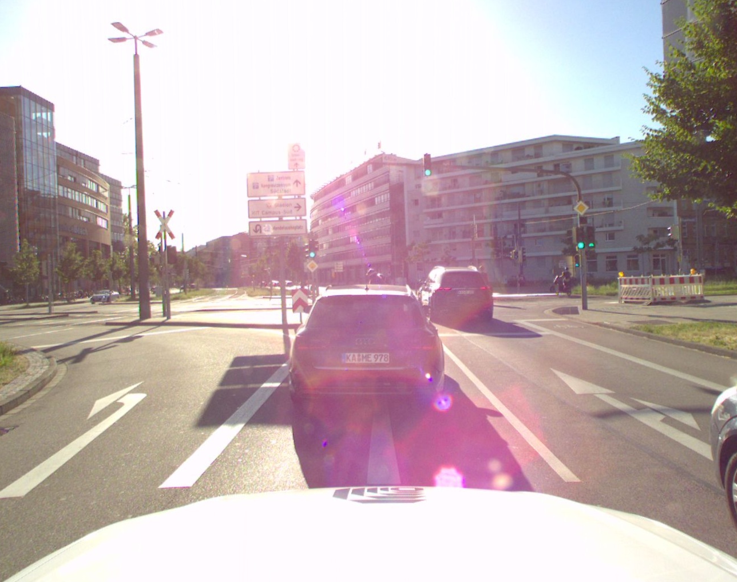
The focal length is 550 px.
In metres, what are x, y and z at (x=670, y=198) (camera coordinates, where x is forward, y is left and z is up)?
(11.92, -6.53, 1.99)

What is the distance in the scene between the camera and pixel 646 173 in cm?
1204

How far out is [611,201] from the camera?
252 feet

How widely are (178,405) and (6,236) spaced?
244 feet

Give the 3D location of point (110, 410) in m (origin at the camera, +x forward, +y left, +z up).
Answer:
(7.09, 3.28, -1.48)

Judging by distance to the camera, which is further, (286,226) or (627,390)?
(286,226)

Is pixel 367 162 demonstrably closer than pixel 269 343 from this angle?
No

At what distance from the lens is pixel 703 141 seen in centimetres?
1014

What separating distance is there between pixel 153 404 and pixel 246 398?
47.1 inches

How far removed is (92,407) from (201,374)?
7.22 ft

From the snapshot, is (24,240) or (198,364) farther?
(24,240)

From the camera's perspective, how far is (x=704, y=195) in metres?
11.5

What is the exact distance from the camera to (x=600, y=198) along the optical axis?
257ft

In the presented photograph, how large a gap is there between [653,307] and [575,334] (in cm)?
747

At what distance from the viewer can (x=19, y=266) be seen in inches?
2332

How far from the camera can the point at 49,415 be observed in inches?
275

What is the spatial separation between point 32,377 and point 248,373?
3601 mm

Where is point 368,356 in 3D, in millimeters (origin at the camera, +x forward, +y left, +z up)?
(6001, -2, -689)

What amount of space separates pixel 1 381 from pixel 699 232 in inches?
3454

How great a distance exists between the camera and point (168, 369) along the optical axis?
10.2 meters

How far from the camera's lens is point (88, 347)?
14.3 meters

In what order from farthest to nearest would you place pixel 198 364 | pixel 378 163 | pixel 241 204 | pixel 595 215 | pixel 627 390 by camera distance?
pixel 595 215
pixel 378 163
pixel 241 204
pixel 198 364
pixel 627 390

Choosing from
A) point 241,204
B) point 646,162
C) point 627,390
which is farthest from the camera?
point 241,204
